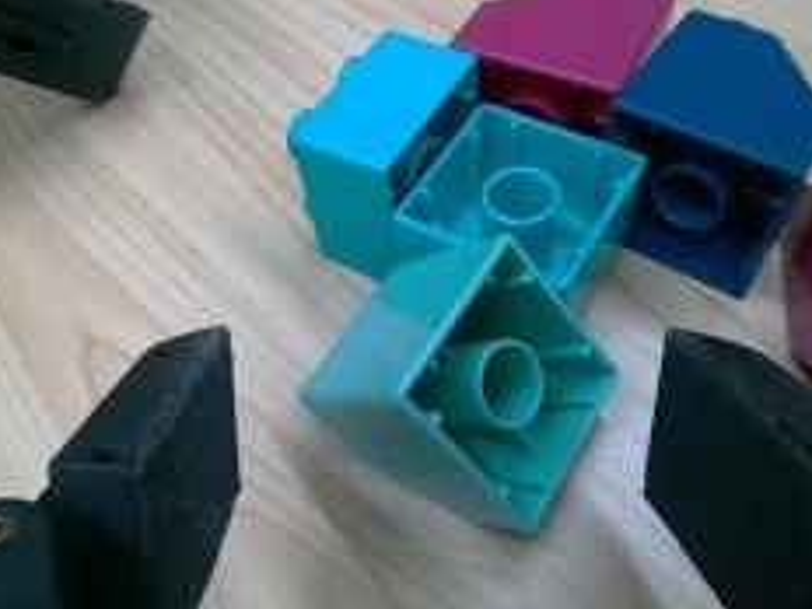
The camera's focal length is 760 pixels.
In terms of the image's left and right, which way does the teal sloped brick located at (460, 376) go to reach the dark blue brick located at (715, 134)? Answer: right
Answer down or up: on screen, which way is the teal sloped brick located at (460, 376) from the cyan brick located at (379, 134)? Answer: down
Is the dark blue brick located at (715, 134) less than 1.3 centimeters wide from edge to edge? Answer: No
